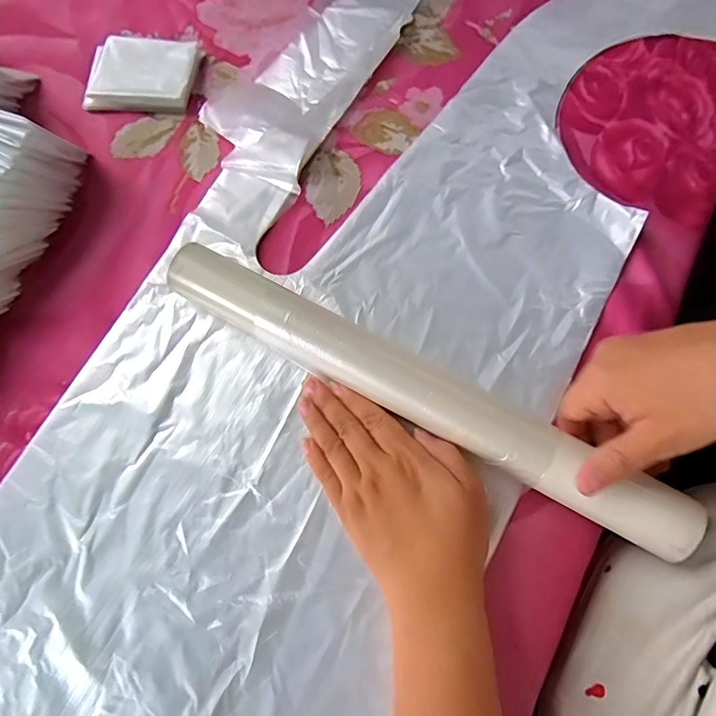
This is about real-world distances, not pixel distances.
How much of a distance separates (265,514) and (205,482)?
46mm

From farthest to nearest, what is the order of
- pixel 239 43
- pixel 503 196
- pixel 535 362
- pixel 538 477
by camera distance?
pixel 239 43
pixel 503 196
pixel 535 362
pixel 538 477

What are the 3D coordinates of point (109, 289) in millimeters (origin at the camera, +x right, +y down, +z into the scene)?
(-189, -52, 364)

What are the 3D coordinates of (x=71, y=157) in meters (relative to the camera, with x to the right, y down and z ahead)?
(-0.226, -0.158, 0.377)

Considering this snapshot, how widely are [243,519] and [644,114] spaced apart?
43.0 cm

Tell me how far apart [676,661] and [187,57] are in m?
0.54

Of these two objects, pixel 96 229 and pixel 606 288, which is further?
pixel 96 229

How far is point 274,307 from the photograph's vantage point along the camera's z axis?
32.0 centimetres

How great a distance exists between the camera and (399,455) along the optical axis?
0.953 feet

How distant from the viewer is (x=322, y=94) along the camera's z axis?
0.38 m

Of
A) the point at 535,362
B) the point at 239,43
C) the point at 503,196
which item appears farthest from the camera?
the point at 239,43

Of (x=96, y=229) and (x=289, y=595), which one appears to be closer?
(x=289, y=595)

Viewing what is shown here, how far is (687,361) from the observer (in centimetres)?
24.3

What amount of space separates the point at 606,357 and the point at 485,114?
0.23m

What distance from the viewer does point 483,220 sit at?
36.0 cm

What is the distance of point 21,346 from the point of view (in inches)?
13.92

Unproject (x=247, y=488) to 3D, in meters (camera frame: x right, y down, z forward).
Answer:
(-0.073, 0.086, 0.316)

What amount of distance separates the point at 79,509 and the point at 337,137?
0.33m

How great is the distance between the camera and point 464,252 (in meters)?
0.35

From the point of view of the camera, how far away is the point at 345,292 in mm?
350

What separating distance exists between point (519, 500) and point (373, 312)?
0.16m

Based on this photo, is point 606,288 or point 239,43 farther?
point 239,43

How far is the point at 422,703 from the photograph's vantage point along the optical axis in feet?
0.76
